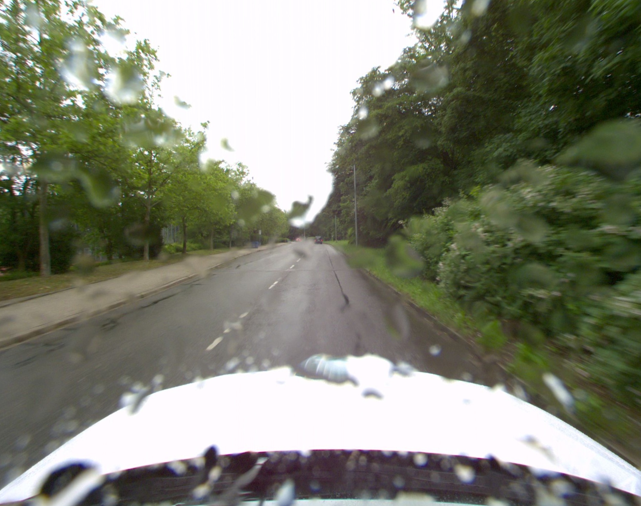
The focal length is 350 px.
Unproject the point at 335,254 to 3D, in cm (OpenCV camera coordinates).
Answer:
(123, 11, 2966)

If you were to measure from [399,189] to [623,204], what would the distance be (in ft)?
46.2

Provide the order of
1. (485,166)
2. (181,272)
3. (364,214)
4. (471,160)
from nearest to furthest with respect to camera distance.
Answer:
(485,166) < (181,272) < (471,160) < (364,214)

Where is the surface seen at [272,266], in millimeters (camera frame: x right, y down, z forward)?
(-2627, 670, 19132)

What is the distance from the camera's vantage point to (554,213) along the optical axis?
4.56 meters

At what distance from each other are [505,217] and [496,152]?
8.49m

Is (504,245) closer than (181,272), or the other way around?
(504,245)

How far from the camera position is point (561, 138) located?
11241 millimetres

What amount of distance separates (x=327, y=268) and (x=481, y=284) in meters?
11.7

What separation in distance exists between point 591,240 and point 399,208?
1747 cm

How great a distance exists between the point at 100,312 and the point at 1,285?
610 cm

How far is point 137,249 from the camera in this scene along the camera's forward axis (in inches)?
1029

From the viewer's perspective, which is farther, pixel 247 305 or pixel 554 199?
pixel 247 305

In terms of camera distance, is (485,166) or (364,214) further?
(364,214)

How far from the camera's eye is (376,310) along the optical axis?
754cm

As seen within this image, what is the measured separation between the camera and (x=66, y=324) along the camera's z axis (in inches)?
272

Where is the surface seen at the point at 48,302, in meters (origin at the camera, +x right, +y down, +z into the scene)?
(-6.71, 1.19, 8.74)

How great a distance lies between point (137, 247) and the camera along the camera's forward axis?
2460 cm

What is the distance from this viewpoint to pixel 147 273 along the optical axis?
15.7 m

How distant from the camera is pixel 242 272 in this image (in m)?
15.8

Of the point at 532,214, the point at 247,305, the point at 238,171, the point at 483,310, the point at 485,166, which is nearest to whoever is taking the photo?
the point at 532,214

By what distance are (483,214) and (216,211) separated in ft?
86.5

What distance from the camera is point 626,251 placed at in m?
3.63
